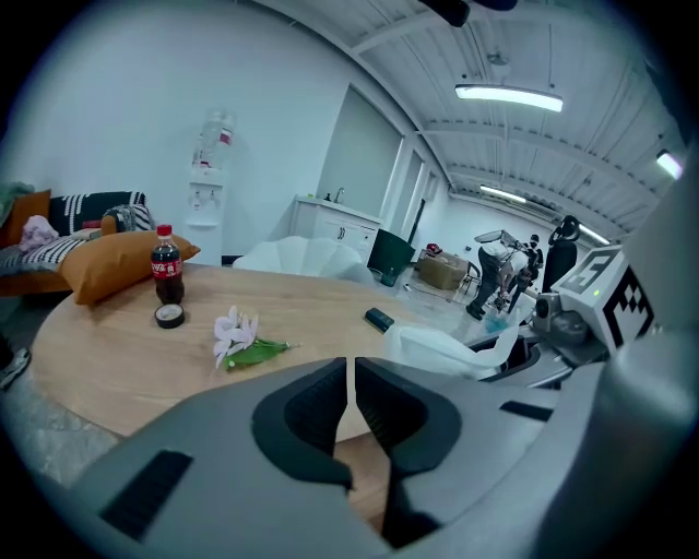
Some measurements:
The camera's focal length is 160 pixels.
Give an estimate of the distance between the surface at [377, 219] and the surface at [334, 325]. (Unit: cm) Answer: Somewhere around 182.8 cm.
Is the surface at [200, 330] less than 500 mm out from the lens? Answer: Yes.
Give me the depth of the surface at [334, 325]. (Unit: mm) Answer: It's 364 mm away.
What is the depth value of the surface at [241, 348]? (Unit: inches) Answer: It's roughly 7.7 in from the lens.
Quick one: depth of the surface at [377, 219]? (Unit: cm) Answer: That's 194.5 cm.
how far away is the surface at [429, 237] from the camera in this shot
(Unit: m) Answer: Around 4.502 m.
